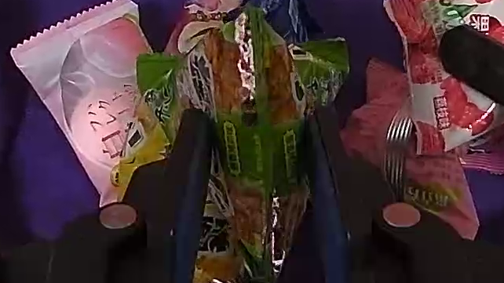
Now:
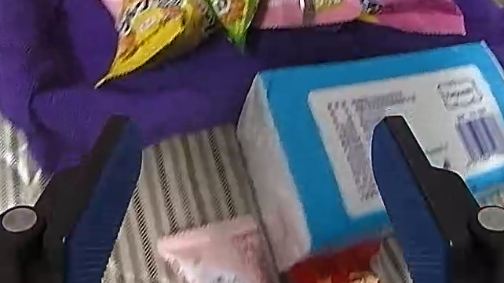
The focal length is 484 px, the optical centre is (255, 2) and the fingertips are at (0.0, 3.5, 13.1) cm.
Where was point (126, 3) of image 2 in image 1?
[119, 174]
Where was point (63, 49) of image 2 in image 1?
[12, 241]
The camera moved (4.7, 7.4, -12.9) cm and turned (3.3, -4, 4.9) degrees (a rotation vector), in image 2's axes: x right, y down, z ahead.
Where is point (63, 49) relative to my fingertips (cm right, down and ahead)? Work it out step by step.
Match in image 1: (12, 241)
Lens distortion: too large to triangulate
Depth by eye ≈ 26.6 cm
Right of the camera ≈ -11.2 cm
Down from the camera ≈ 2.8 cm
Offset = (right, down, depth) - fingertips = (-11.2, 2.8, 26.6) - (0.0, 3.5, 13.1) = (-11.2, -0.7, 13.5) cm
Is that point where the fingertips would close? no
